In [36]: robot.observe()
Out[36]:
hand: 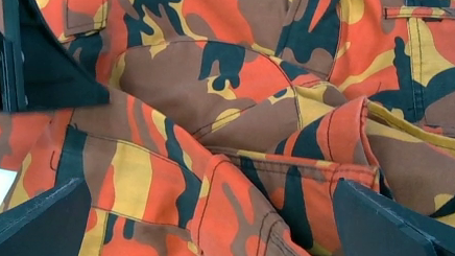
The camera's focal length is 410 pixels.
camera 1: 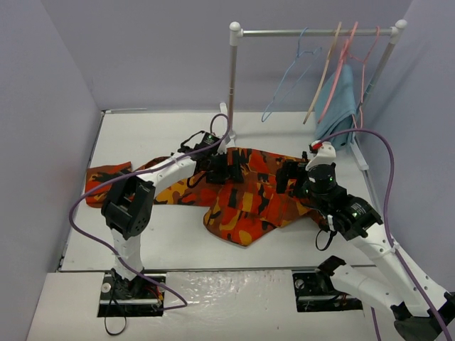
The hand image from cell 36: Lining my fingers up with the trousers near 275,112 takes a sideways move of 5 cm right.
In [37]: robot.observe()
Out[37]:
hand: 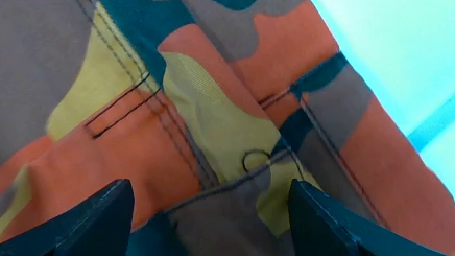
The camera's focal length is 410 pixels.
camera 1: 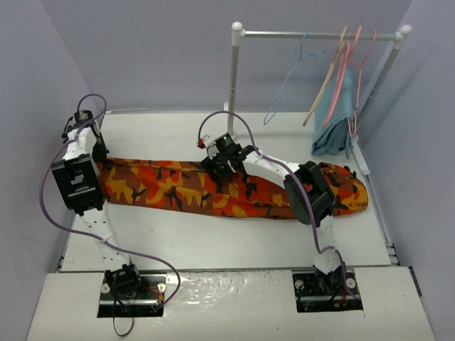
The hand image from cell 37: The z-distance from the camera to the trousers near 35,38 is 16 cm.
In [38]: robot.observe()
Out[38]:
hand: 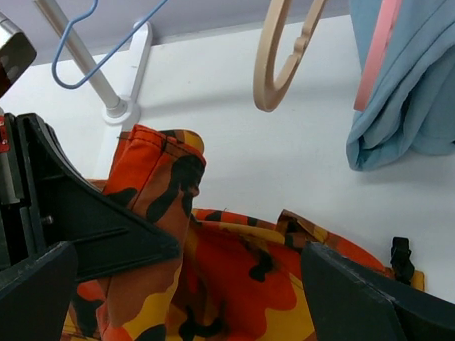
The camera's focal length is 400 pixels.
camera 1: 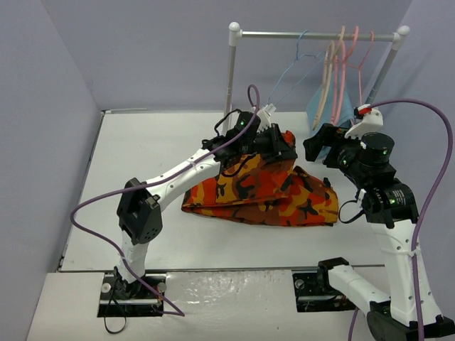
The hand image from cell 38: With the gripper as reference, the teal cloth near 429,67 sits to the right.
